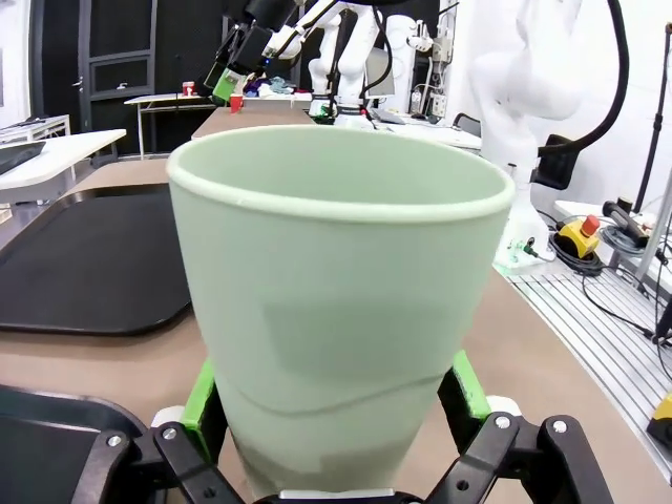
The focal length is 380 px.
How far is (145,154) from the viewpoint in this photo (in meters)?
3.854

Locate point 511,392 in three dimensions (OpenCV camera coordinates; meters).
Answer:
(0.119, 0.091, 0.228)

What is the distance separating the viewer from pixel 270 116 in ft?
6.604

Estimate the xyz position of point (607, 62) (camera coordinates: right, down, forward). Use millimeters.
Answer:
(2040, -1471, 2044)

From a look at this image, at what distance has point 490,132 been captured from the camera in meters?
0.628

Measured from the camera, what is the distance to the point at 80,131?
3.800 m

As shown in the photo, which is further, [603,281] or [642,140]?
[642,140]

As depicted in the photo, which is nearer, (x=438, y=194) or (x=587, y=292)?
(x=438, y=194)

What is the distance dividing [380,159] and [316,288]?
0.071 meters

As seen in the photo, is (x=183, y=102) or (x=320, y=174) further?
(x=183, y=102)

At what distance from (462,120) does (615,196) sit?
2.024m

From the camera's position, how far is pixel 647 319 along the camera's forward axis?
0.558 metres

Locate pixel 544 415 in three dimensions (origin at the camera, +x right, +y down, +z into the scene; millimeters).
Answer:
(137, 103, 209)

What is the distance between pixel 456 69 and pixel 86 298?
449.2 centimetres

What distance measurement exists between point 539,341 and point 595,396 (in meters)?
0.070

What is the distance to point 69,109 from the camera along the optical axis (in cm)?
363.3

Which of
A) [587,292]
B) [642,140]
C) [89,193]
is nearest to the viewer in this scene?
[89,193]

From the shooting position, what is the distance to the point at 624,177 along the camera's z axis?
2.050 metres

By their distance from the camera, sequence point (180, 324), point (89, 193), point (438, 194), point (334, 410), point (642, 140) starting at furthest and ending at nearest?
point (642, 140) → point (89, 193) → point (180, 324) → point (438, 194) → point (334, 410)

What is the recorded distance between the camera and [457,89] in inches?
155.77

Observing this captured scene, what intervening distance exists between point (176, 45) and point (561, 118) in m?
4.343

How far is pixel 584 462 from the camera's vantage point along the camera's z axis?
6.9cm

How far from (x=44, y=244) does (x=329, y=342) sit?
450mm
